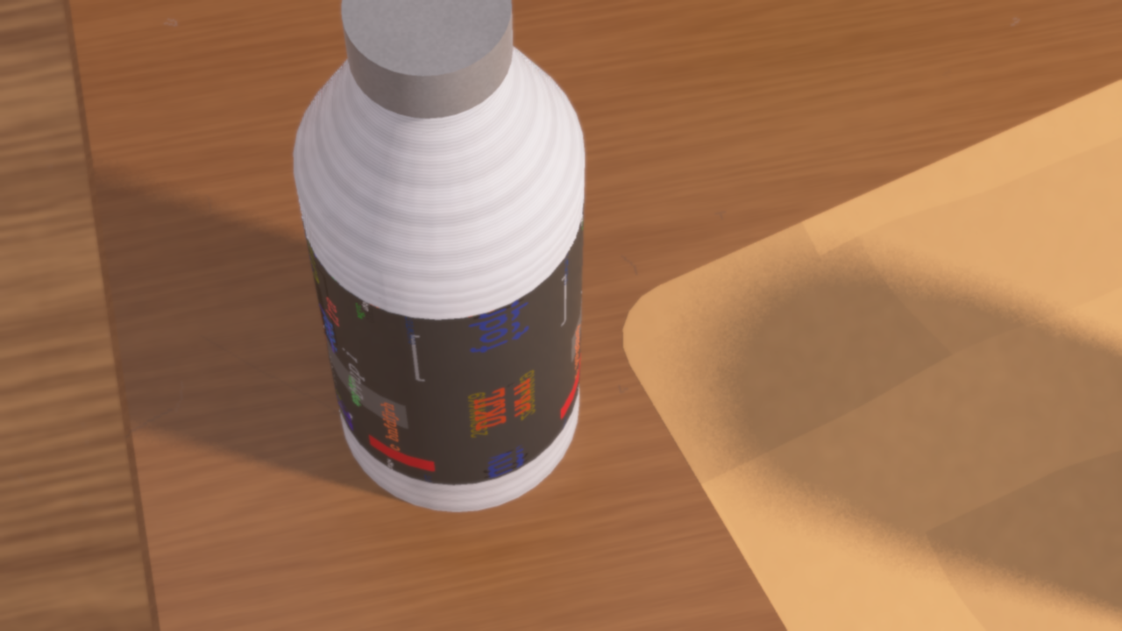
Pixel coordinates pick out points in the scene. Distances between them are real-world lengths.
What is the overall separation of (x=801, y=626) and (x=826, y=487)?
0.115 feet

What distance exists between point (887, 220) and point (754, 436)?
0.230ft

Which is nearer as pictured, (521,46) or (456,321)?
(456,321)

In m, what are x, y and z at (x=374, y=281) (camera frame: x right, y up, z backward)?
(-0.036, 0.006, -0.413)

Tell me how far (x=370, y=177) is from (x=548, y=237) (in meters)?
0.037

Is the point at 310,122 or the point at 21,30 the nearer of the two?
the point at 310,122

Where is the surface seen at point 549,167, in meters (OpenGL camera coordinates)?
(-0.002, 0.028, -0.408)

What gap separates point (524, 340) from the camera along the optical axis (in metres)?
0.439

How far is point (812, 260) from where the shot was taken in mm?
534

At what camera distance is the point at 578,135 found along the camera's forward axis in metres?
0.421

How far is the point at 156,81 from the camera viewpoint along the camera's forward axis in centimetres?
56.0

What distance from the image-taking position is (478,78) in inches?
14.91

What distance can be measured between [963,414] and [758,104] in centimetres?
10.0

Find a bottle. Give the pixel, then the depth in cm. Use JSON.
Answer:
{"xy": [446, 251], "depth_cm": 40.4}

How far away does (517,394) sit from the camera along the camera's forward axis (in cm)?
45.8

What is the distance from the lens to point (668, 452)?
50.9 centimetres

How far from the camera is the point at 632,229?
53.9 cm

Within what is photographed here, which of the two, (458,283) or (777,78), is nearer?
(458,283)
